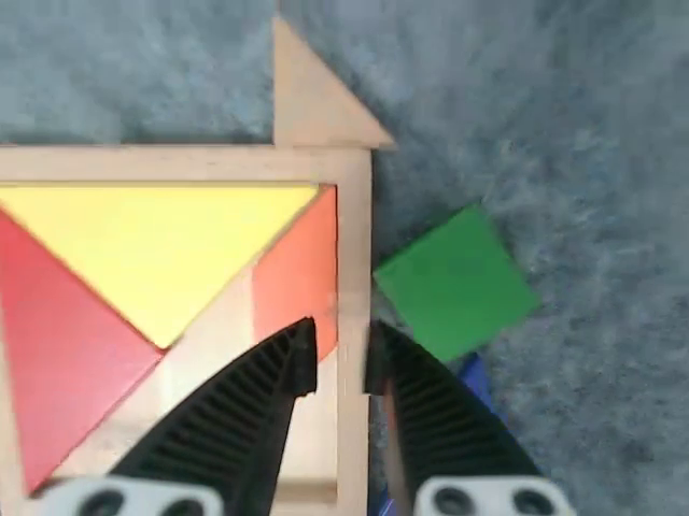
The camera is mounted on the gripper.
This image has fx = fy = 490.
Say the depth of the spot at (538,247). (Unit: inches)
About 5.8 inches

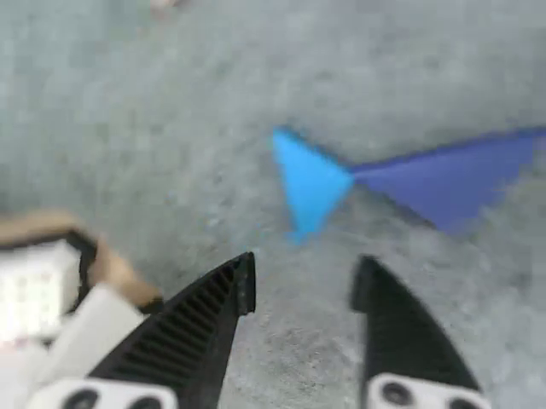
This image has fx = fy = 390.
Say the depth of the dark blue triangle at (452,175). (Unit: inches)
About 5.5 inches

